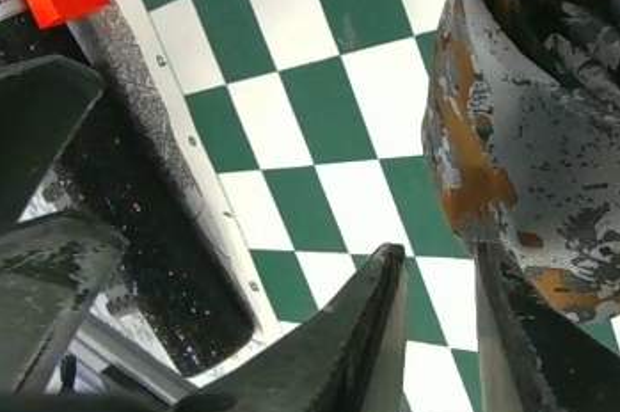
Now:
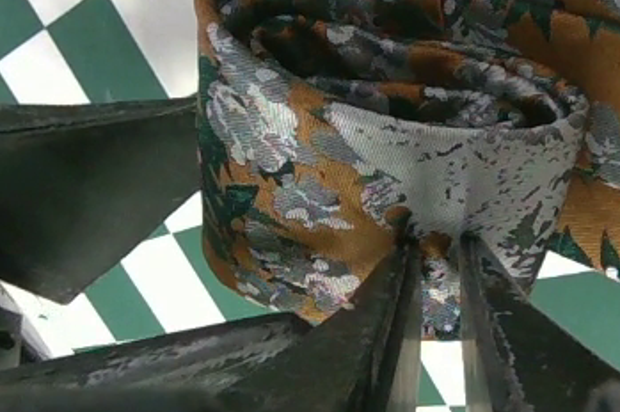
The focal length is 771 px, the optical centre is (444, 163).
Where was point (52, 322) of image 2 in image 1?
[234, 219]
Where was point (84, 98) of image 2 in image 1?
[322, 17]
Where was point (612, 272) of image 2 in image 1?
out of view
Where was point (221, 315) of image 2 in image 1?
[408, 245]
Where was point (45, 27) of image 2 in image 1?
out of view
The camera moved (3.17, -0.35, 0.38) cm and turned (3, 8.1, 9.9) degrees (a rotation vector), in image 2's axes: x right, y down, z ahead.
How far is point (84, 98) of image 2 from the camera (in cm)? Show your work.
Same point in image 1: (322, 17)
Lens distortion: small
With the camera's turn undone = (322, 17) rotated by (-3, -8.1, -9.9) degrees = (188, 87)
Disparity in x = 188 − 84 = 104 px
Pixels from centre = 188 − 444 = -256 px
Depth = (focal length × move right − pixels from centre × move ahead) / disparity = (771 × 3.17 − (-256) × 0.38) / 104 = (2444.07 − (-97.28)) / 104 = 2541.35 / 104 = 24.4 cm
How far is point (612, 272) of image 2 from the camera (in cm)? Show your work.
Same point in image 1: out of view, so can't triangulate
Depth by eye ≈ 16.6 cm
